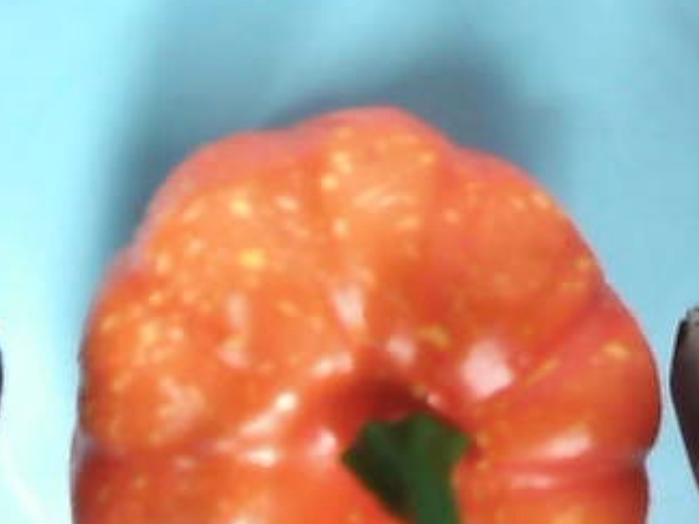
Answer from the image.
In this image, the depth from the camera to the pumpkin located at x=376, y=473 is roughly 0.105 m.
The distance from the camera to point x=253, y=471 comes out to 0.113 m.
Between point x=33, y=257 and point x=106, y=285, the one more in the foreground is point x=106, y=285.
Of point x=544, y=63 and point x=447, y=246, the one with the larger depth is point x=544, y=63.
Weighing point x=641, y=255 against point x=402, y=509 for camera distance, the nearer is point x=402, y=509.
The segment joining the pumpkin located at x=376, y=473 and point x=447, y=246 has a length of 0.026 m.
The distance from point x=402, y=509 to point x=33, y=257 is 0.089 m.
